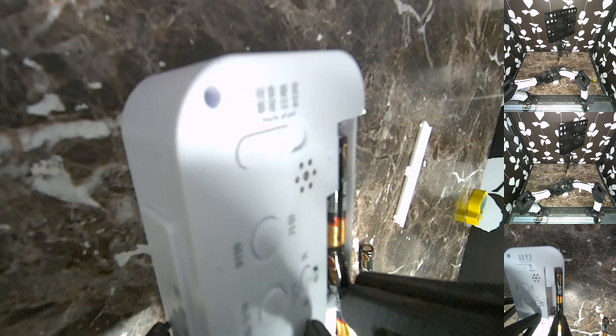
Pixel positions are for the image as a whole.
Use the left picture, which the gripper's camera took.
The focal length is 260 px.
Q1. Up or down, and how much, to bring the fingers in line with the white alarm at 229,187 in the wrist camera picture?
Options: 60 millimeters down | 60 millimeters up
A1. 60 millimeters up

